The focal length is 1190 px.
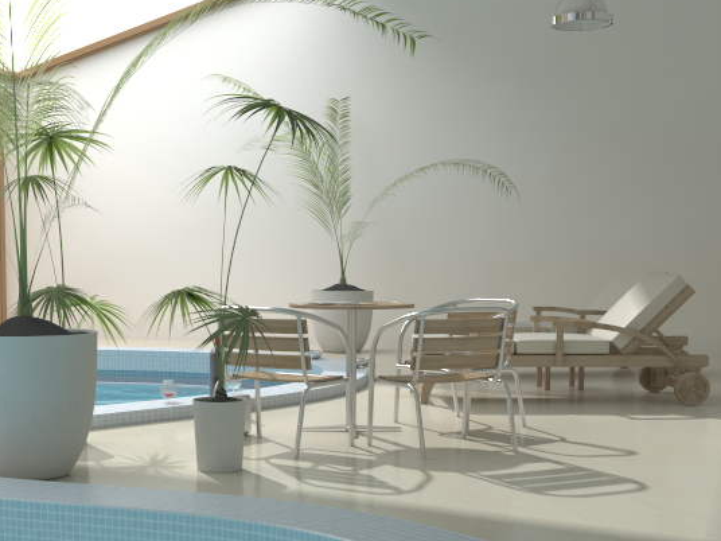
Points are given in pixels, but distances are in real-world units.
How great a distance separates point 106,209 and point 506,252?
492 centimetres

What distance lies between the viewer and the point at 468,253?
1307 cm

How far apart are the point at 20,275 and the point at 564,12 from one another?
6.32 meters

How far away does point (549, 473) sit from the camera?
546 cm

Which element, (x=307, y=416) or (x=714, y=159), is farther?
(x=714, y=159)

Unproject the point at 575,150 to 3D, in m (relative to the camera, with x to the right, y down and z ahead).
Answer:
(2.20, -1.23, 12.72)

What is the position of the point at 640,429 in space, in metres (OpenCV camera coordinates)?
(1.59, 0.91, 6.89)

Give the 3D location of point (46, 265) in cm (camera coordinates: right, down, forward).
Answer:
(-394, -7, 1475)

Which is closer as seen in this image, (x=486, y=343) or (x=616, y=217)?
(x=486, y=343)

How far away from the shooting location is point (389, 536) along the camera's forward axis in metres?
3.80

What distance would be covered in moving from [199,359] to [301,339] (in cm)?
575

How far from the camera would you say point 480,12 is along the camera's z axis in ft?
42.7

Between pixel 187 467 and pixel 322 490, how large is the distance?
32.2 inches

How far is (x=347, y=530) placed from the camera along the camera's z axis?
12.7 feet

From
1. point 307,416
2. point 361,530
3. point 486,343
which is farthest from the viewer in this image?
point 307,416

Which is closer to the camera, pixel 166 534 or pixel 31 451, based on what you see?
pixel 166 534

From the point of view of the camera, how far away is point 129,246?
14.4m

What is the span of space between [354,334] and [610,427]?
5.24ft

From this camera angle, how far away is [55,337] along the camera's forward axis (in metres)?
4.98

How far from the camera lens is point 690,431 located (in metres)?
6.86

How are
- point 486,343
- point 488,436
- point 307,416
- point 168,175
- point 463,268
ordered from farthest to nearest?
1. point 168,175
2. point 463,268
3. point 307,416
4. point 488,436
5. point 486,343

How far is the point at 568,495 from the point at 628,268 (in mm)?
7918

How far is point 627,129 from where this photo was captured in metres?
12.6
